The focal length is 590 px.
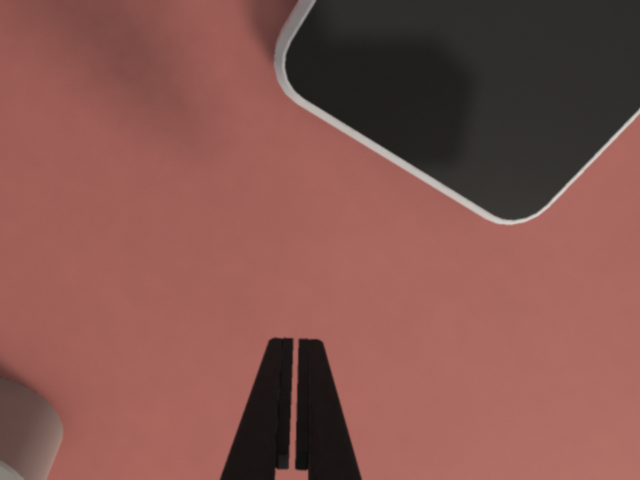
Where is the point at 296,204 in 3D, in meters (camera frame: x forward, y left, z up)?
(0.135, 0.005, 0.008)

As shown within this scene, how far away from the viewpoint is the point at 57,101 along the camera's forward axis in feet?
0.392

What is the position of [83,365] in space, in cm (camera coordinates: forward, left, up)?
(15.8, 6.5, -3.5)

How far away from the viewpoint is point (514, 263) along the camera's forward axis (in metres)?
0.147

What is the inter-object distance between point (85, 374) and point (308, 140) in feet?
0.302

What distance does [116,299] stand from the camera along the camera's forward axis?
14.7 centimetres

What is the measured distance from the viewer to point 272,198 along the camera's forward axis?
0.440 feet

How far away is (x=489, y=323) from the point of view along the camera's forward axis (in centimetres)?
15.7

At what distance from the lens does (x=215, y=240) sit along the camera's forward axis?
0.139 m

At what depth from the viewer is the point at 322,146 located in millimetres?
128

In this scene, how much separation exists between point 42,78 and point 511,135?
0.315 ft

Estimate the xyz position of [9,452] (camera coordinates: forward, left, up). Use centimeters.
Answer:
(14.4, 7.9, -5.4)

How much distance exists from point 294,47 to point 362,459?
12.9 cm

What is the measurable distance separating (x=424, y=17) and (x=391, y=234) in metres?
0.051

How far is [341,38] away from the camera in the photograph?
10.9 centimetres

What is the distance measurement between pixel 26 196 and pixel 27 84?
0.027 metres

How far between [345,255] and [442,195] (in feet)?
0.088

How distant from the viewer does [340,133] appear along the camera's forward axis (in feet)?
0.416

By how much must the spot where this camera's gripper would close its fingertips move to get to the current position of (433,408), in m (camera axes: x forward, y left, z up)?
(0.052, -0.038, -0.027)
